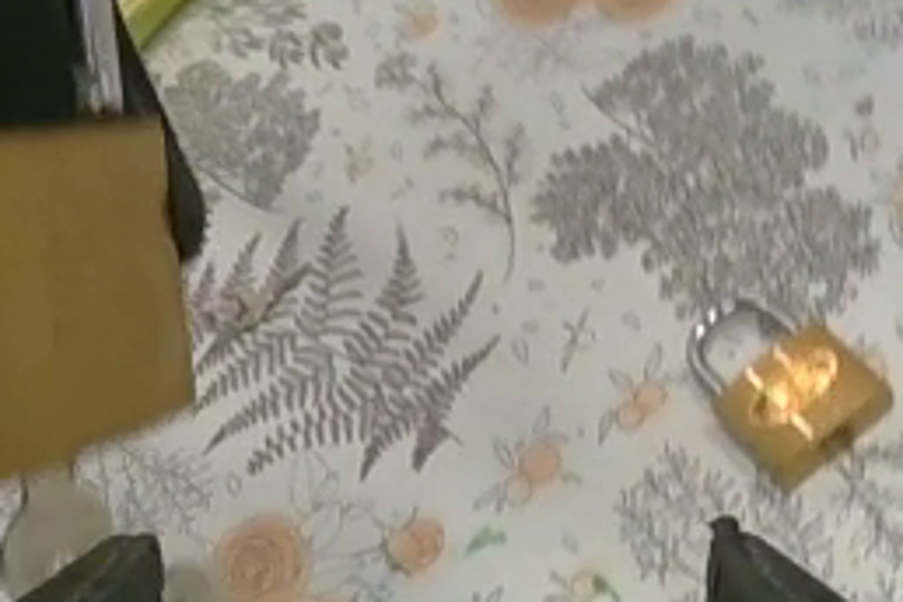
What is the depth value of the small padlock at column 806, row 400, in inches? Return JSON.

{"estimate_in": 13.8}

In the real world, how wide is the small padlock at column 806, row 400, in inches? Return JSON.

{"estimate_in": 1.4}

